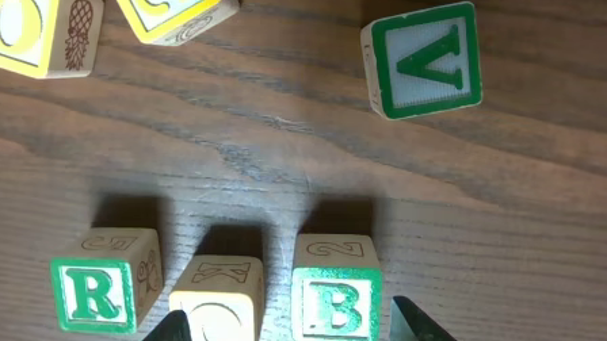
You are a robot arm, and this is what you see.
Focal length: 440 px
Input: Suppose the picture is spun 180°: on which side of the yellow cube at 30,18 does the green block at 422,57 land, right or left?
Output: left
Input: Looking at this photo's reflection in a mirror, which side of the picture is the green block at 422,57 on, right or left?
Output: left
